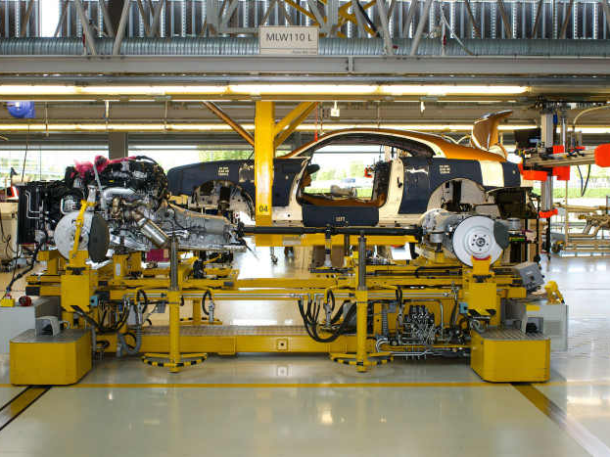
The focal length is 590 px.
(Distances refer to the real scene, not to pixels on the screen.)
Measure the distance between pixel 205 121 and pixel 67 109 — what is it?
3.16m

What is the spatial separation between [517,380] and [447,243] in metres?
1.38

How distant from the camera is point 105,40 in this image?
255 inches

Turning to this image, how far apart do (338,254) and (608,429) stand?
791cm

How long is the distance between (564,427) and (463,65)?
4.14 meters

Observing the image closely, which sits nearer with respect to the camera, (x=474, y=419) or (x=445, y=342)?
(x=474, y=419)

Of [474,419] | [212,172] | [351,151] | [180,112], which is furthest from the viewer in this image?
[351,151]

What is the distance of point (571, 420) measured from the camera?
401 centimetres

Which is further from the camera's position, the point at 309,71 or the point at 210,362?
the point at 309,71

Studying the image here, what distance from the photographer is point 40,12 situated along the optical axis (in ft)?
40.7

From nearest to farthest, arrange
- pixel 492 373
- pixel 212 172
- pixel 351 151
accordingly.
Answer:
pixel 492 373
pixel 212 172
pixel 351 151

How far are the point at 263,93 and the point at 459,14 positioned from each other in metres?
7.69

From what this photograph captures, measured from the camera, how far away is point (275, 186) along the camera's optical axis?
8.04m

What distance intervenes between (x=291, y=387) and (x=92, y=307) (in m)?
1.82

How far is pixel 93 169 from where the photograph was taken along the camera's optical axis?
5.42m

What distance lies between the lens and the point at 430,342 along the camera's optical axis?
5.14 meters

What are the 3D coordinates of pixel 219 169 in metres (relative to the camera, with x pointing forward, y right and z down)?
(8.06, -1.16, -0.80)

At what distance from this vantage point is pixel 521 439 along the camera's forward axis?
369cm

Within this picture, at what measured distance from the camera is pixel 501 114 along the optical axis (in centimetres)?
1008

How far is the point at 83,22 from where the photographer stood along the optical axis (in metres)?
6.09

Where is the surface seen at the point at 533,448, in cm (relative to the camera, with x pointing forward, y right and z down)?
(356, 136, 131)

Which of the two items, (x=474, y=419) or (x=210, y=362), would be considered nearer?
(x=474, y=419)

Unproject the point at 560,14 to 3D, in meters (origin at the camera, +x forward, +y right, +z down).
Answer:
(13.24, 5.65, -4.74)
